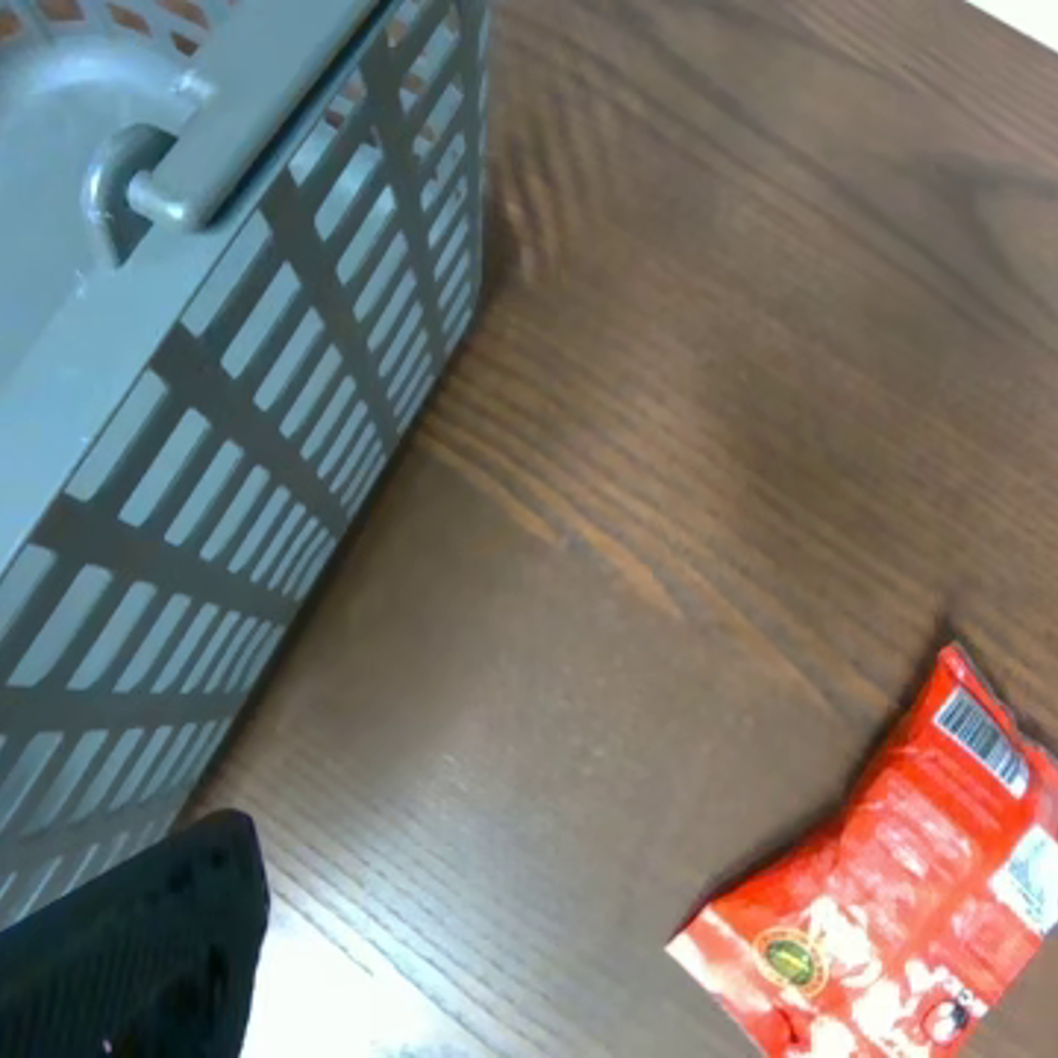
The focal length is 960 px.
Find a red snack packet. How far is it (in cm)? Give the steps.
Location: (859, 953)
Edges: (832, 821), (1006, 984)
Size in the image = sqrt((1006 - 832)^2 + (984 - 821)^2) = 238 px
Real size ≈ 8.7 cm
Distance = focal length * real size / size in the image = 960 * 8.7 / 238 = 35.1 cm
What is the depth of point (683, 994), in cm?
37.6
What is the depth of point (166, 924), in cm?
8.2
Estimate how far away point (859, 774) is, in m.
0.400
